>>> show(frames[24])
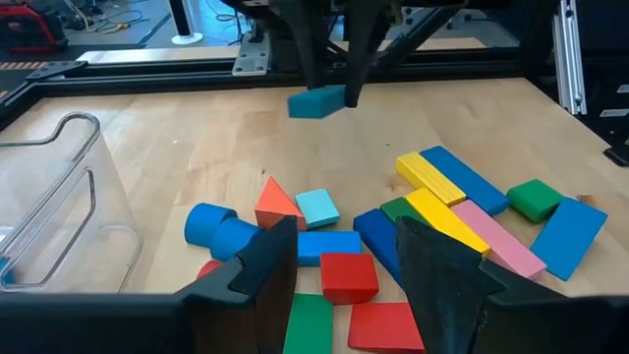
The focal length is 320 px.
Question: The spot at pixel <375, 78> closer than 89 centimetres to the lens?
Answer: yes

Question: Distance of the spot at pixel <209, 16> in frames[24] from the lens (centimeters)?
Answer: 342.5

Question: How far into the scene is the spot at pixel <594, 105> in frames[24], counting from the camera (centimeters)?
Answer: 49.6

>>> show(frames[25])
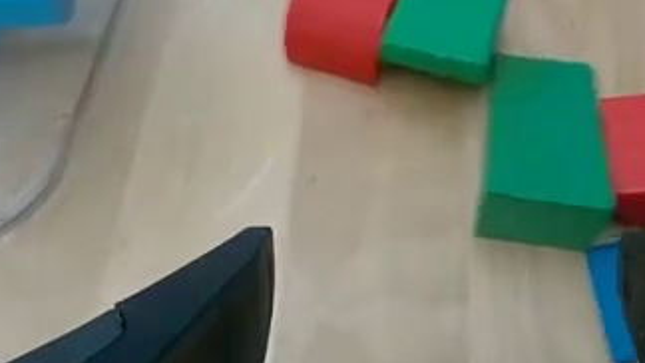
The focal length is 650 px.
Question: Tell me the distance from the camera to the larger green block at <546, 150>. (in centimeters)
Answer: 15.5

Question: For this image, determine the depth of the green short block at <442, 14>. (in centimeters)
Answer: 17.6

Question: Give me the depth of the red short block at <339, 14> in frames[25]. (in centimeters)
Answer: 18.3

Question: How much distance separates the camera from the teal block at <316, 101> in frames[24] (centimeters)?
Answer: 20.5

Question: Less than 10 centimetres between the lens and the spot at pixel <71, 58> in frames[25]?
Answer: no

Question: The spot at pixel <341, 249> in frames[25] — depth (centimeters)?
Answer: 17.0

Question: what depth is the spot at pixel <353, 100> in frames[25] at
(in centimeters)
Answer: 19.1

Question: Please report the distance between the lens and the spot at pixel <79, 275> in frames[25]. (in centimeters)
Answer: 17.5

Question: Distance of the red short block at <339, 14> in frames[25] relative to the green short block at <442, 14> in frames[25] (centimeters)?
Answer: 2.9

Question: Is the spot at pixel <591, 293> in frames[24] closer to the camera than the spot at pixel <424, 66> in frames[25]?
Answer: no

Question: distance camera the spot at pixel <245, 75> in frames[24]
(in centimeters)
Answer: 45.2

